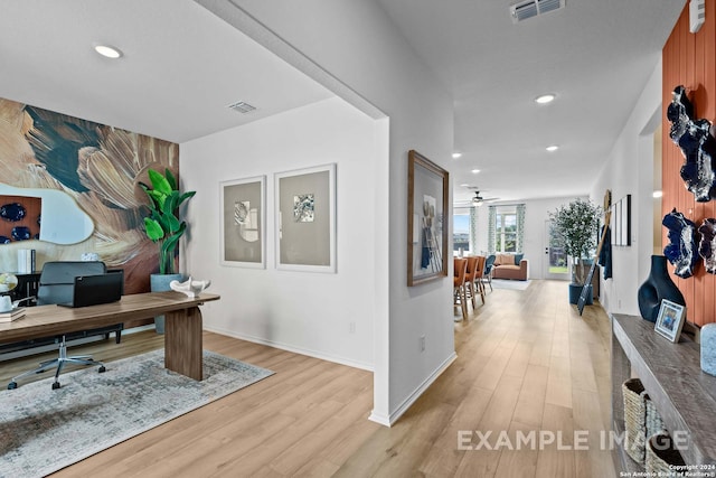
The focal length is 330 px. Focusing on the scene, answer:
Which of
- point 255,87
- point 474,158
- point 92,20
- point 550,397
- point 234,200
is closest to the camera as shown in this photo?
point 92,20

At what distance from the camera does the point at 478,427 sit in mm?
2141

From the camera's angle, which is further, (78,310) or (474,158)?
(474,158)

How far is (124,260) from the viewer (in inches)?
171

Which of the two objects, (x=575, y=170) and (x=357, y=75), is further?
(x=575, y=170)

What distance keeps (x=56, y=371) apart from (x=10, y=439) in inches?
46.0

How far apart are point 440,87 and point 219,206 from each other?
309 centimetres

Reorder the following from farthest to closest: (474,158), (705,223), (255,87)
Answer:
(474,158), (255,87), (705,223)

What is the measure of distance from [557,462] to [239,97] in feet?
12.5

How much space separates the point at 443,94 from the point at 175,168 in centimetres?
396

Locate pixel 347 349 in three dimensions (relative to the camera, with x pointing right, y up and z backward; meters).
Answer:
(-0.11, -1.11, -3.29)

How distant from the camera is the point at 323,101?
11.2 ft

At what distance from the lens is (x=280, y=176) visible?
375cm

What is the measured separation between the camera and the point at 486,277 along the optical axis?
28.4 ft

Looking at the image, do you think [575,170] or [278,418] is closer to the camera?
[278,418]

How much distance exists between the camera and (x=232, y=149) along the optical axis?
4.27m

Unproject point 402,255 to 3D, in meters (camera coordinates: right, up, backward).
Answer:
(0.32, -0.12, -2.38)

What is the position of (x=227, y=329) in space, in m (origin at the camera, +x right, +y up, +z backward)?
(-1.71, -1.19, -4.32)

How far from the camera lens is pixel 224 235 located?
14.3 ft

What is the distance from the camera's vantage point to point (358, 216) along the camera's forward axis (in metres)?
3.24

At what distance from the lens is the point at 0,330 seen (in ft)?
5.89

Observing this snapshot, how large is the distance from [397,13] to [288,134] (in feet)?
6.35

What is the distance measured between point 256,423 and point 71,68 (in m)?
3.21
